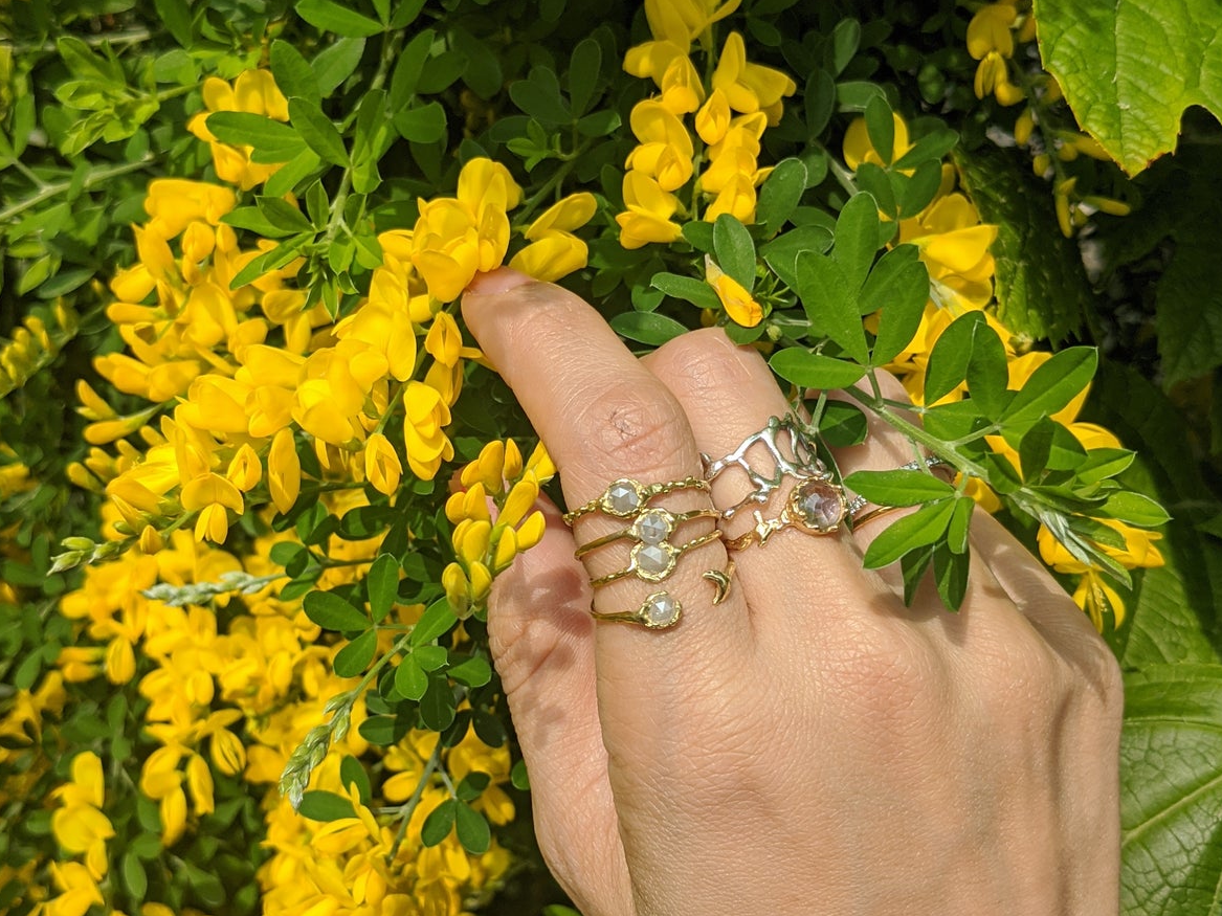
What's the camera's distance to the gold ring with round gemstone at pixel x=648, y=528? Tell me briefly.
Answer: Looks like 211 mm.
Estimate depth: the gold stacking ring at pixel x=634, y=497. Tell me briefly.
Answer: Maybe 210 mm.
How long is the gold stacking ring at pixel x=634, y=497? Tell me briefly.
Answer: Estimated 19 mm.
How big is the gold ring with round gemstone at pixel x=648, y=528 along its longest side? Tell me briefly.
Answer: It measures roughly 19 mm.
